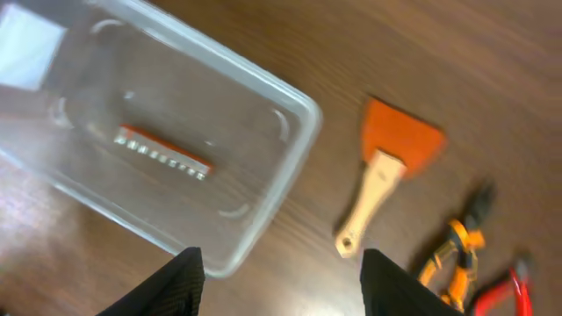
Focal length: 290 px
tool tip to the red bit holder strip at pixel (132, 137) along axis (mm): 257
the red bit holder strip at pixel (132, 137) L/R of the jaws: left
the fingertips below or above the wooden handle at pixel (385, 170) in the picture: below
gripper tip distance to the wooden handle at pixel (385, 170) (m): 0.265
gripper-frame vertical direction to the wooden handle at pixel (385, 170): down
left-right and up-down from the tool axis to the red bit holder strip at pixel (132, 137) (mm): 183 to the left / 53 down
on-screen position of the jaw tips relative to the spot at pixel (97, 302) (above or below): above
